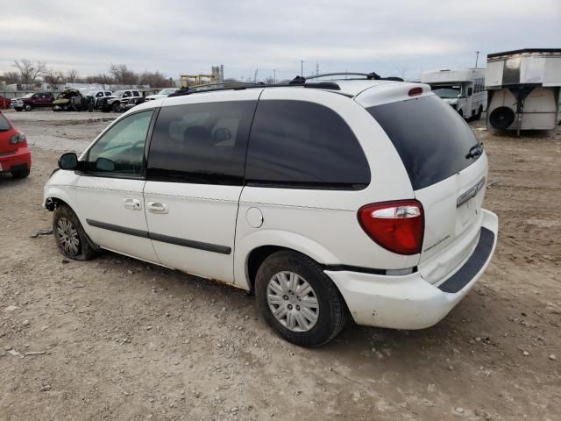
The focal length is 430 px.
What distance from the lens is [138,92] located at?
108 feet

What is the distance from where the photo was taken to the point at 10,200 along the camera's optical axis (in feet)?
23.8

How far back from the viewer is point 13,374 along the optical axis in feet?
9.31

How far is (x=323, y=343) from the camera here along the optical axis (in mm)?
2877

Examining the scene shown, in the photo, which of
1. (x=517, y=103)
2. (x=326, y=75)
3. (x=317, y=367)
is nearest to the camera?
(x=317, y=367)

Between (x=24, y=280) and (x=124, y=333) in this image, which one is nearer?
(x=124, y=333)

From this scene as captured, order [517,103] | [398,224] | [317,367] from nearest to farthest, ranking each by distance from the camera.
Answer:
[398,224] < [317,367] < [517,103]

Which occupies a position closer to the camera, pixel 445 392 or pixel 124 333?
pixel 445 392

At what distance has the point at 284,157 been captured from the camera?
2791 mm

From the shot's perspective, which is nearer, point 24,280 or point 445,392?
point 445,392

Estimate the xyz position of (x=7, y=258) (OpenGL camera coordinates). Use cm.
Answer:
(-302, -53, -477)

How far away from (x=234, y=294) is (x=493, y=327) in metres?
2.08

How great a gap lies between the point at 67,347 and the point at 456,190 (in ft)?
9.49

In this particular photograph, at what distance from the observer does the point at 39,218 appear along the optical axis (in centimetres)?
622

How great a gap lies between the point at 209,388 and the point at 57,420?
33.9 inches

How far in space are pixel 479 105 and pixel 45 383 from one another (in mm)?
21723

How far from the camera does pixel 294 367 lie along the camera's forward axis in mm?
2820

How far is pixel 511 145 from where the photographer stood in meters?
12.6

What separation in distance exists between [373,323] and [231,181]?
4.35 feet

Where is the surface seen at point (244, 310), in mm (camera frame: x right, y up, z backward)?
(-299, -819, -3541)

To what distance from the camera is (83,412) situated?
249 centimetres

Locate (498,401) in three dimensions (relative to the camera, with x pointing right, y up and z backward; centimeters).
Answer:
(126, -110, -248)

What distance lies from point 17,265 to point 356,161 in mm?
3926
